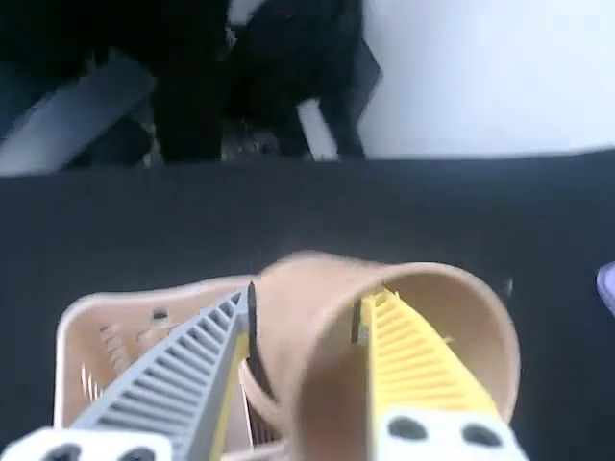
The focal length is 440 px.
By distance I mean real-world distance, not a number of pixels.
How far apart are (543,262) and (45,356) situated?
0.539m

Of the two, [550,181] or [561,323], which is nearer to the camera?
[561,323]

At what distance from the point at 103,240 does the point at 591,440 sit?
1.726ft

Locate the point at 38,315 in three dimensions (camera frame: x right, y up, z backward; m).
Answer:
(-0.227, -0.080, -0.386)

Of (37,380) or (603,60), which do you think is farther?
(603,60)

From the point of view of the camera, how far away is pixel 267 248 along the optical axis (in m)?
0.477

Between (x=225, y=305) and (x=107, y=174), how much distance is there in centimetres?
43.6

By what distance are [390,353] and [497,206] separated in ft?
1.775

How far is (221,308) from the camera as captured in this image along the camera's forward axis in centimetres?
11.6

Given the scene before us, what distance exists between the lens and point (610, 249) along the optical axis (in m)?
0.575

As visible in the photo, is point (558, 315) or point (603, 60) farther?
point (603, 60)

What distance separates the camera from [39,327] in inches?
14.93

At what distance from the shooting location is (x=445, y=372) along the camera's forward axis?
0.301 feet

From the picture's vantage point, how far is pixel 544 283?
1.712ft

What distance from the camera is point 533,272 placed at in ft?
1.732

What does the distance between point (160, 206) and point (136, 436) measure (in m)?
0.441

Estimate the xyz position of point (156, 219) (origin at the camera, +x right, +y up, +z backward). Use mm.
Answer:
(-154, 6, -479)

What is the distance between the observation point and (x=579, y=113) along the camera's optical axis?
2.252 feet

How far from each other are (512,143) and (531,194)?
22.4 cm

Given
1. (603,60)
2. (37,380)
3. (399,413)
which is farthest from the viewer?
(603,60)

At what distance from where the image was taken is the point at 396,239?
511 mm

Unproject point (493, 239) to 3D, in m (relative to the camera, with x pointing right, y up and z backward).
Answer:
(0.243, -0.018, -0.543)

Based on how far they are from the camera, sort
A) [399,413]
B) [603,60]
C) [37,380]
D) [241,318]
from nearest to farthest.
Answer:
1. [399,413]
2. [241,318]
3. [37,380]
4. [603,60]
